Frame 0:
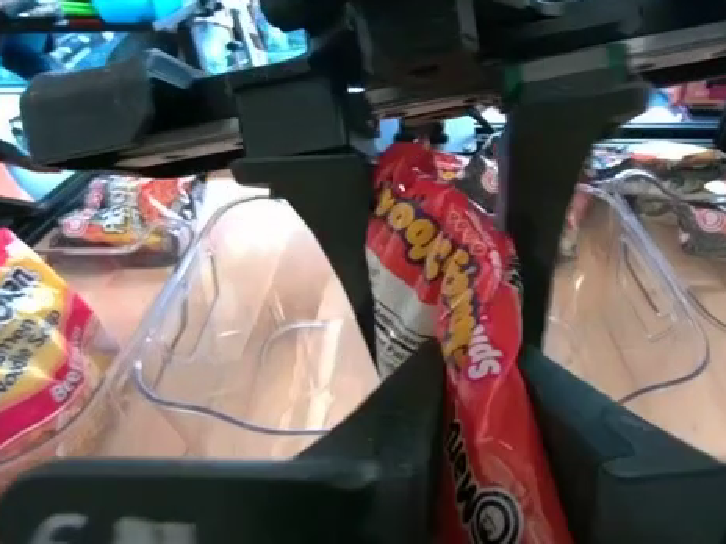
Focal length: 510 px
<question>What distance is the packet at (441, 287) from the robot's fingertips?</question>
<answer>1.7 cm</answer>
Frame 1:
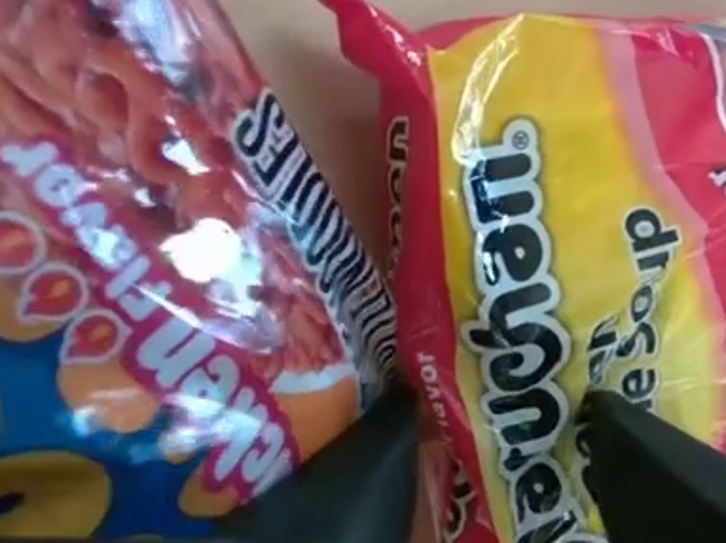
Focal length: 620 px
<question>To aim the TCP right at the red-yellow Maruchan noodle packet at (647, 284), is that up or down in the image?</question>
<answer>Up</answer>
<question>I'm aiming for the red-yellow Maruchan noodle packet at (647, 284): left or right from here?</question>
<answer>Right</answer>
